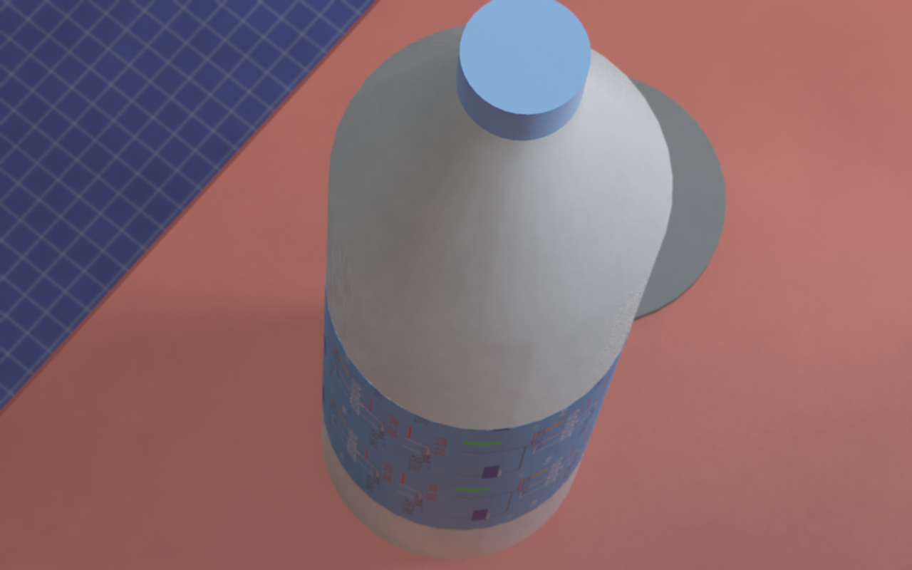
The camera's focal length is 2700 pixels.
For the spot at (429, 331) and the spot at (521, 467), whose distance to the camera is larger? the spot at (521, 467)
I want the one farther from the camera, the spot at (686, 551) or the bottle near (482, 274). the spot at (686, 551)
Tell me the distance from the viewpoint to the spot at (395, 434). ~77 cm
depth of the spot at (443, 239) ~65 cm
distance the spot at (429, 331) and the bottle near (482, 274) ~3 cm
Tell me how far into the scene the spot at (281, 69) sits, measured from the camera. ~194 cm
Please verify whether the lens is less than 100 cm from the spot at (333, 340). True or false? true
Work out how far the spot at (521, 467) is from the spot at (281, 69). ~118 cm
